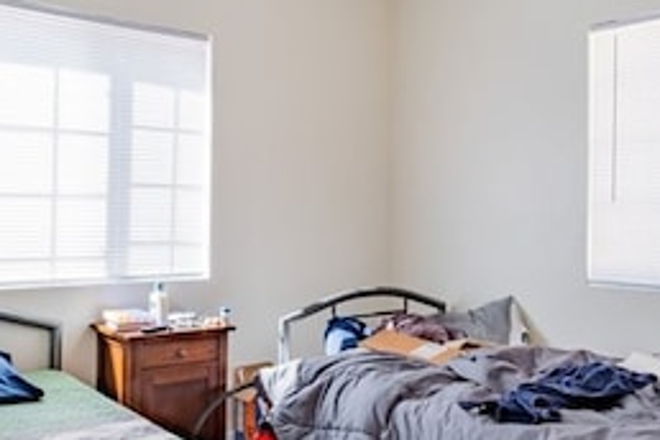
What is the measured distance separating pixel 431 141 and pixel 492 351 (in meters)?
1.69

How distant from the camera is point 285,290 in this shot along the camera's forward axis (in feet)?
14.1

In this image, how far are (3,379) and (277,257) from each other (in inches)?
69.3

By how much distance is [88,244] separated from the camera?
3584 millimetres

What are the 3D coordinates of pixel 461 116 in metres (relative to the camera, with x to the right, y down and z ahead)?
(0.77, -0.61, 4.33)

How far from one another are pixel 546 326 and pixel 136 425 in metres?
2.26

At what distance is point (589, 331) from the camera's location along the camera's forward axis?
3682mm

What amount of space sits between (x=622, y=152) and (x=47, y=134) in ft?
9.06

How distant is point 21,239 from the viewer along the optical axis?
133 inches

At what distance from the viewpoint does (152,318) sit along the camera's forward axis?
353 cm

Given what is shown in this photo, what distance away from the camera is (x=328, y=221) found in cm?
449

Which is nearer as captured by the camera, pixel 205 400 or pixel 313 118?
pixel 205 400

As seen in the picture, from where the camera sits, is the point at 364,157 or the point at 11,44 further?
the point at 364,157

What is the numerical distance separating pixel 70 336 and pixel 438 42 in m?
2.69

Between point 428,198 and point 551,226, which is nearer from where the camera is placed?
point 551,226

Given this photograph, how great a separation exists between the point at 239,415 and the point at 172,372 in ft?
1.99

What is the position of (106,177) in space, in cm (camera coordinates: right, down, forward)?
(-111, -21, 364)

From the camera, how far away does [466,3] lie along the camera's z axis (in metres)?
4.31

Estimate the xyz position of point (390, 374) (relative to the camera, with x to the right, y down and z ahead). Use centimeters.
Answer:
(24, 62, 296)

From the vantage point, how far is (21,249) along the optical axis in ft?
11.1

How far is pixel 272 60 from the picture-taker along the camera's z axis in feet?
13.9
